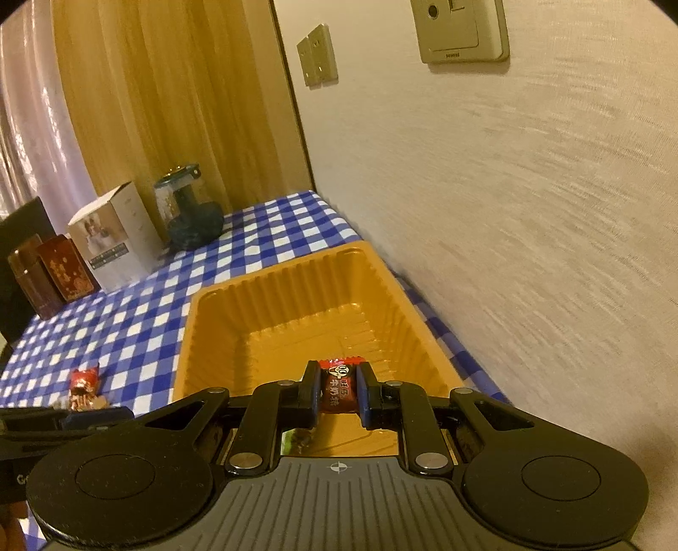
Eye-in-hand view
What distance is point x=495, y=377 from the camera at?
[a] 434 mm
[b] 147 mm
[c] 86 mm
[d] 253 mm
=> d
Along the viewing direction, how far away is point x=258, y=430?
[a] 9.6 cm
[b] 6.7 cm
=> b
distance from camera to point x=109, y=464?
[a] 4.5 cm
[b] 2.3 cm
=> a
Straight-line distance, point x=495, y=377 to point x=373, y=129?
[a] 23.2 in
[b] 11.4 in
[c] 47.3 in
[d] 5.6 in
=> b
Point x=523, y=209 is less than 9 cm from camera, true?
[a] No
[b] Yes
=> a
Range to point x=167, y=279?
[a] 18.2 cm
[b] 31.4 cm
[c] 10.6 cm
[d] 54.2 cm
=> d
